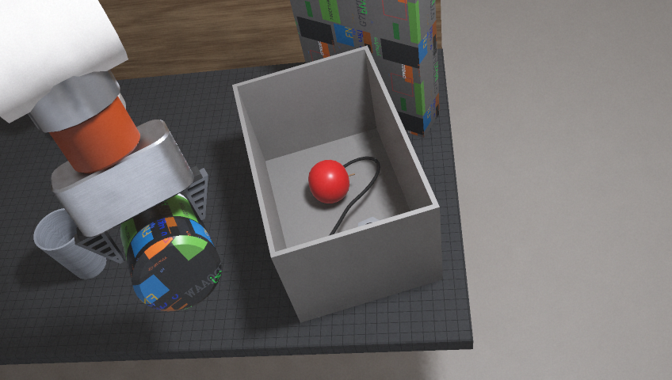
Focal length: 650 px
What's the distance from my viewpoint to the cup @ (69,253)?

35.1in.

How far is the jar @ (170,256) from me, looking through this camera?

23.8in.

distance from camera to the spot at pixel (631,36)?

79.4in.

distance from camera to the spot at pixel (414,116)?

39.1in.

